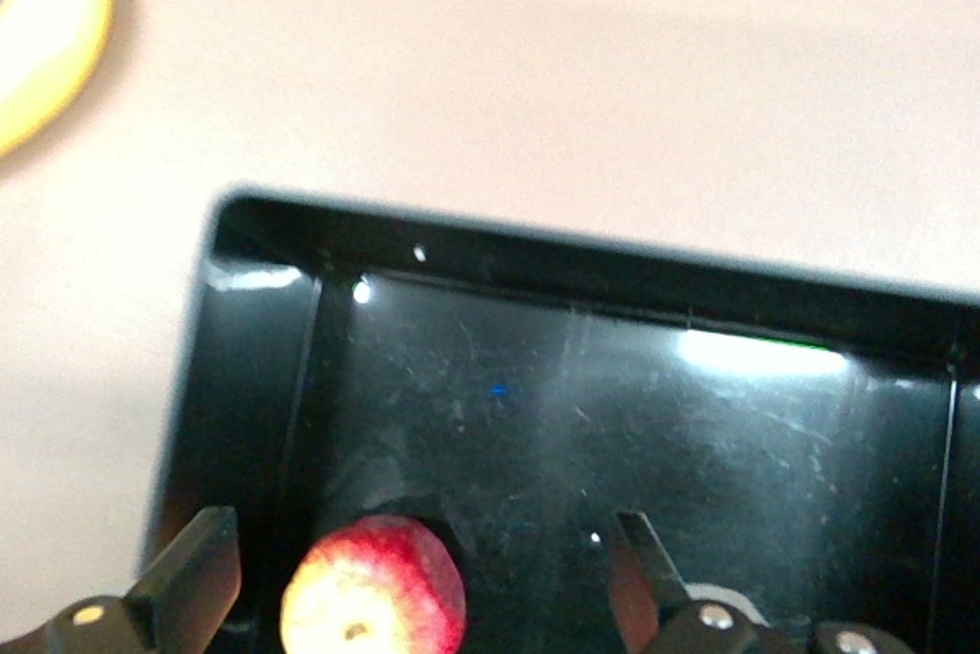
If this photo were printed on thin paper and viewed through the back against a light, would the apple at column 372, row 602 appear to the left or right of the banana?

left

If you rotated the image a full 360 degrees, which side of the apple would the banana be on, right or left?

left

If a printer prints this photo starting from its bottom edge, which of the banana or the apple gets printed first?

the apple

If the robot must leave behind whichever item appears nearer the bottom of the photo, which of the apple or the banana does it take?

the banana

